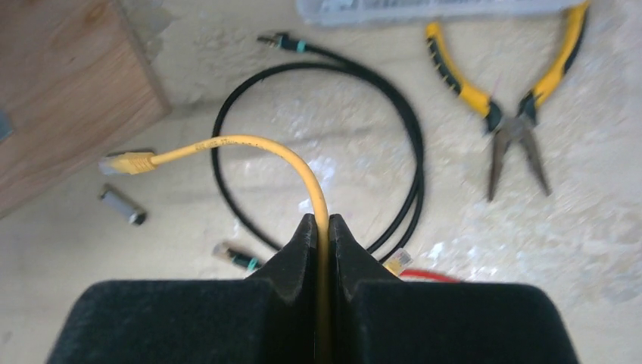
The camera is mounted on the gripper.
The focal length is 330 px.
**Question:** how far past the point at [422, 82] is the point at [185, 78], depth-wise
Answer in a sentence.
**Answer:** Depth-wise, the point at [185, 78] exceeds the point at [422, 82] by 42mm.

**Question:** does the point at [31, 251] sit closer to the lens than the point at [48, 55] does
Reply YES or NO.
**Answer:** NO.

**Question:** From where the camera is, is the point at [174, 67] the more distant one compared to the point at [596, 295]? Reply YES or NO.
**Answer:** YES.

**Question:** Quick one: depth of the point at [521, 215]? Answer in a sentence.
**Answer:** The point at [521, 215] appears at a camera distance of 272mm.

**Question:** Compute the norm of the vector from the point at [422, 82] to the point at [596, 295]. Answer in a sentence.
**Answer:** A string stretched from the point at [422, 82] to the point at [596, 295] would measure 227mm.

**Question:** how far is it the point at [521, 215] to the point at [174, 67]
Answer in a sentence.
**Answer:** The point at [174, 67] lies at a distance from the point at [521, 215] of about 343mm.

